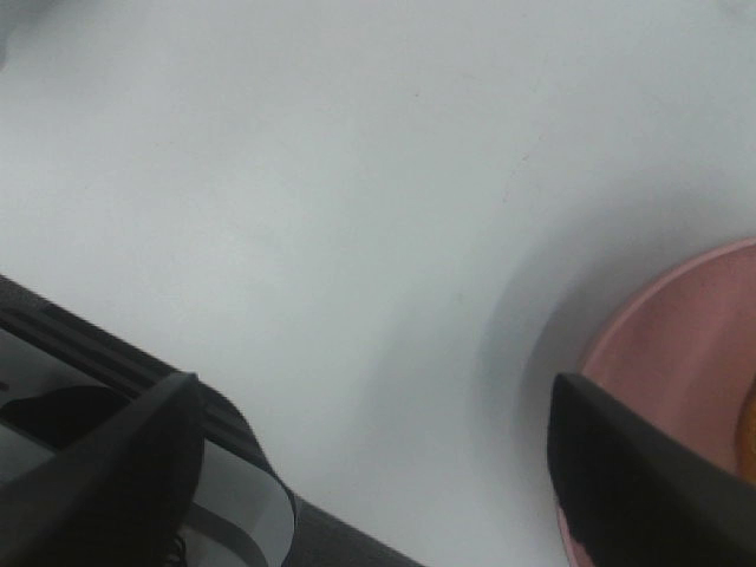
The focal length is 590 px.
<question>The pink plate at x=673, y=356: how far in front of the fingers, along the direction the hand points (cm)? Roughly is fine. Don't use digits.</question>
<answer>thirteen centimetres</answer>
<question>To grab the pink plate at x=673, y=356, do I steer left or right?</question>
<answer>right</answer>
